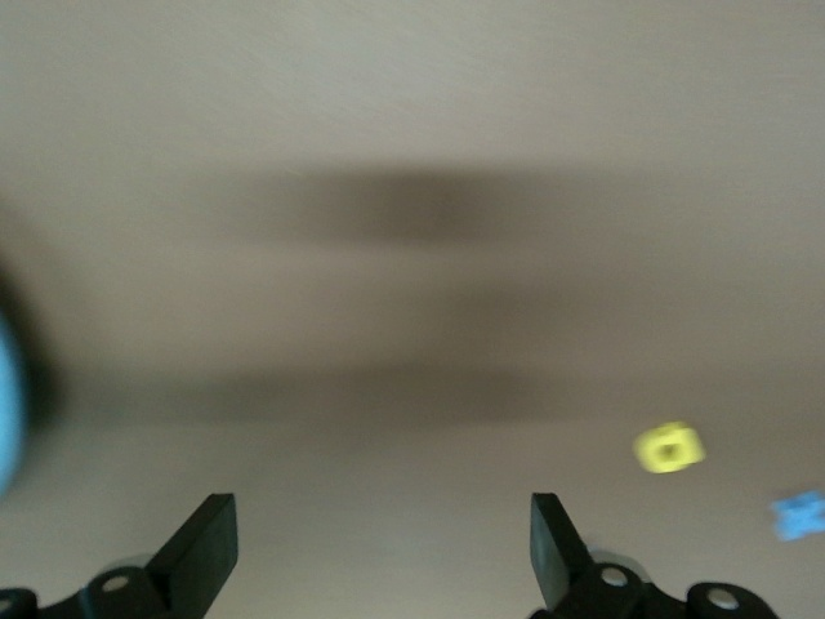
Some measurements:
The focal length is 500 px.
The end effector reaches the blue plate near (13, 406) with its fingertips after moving 16 cm to the left, 2 cm up and 5 cm forward.
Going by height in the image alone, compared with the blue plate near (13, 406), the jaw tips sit lower.
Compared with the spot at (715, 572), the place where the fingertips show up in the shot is higher.
